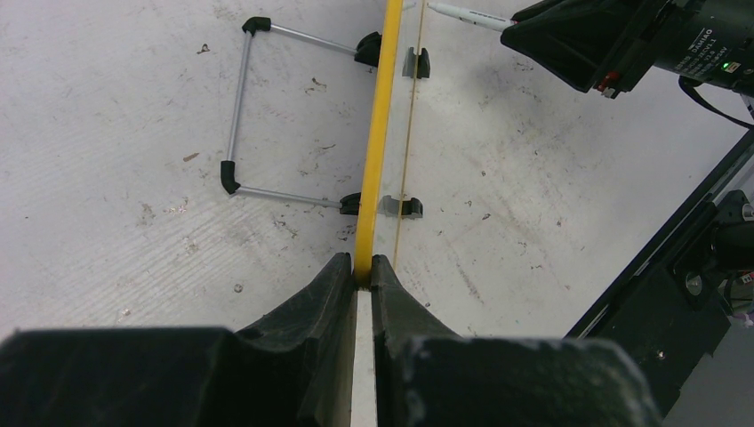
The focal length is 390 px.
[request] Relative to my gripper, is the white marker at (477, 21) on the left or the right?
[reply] Hmm, right.
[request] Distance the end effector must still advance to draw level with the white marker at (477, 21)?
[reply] Approximately 9.8 in.
